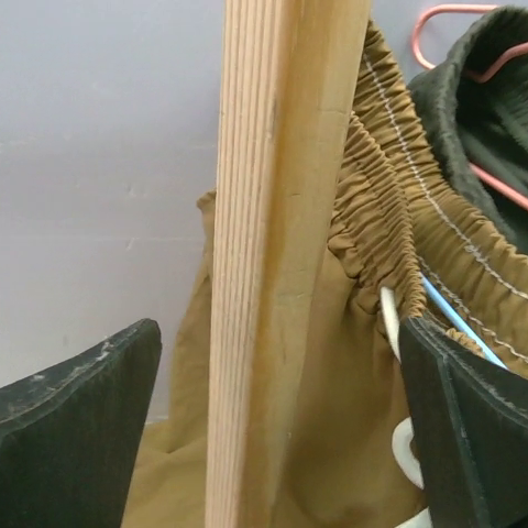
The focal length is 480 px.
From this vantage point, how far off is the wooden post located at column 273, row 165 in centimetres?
9.3 cm.
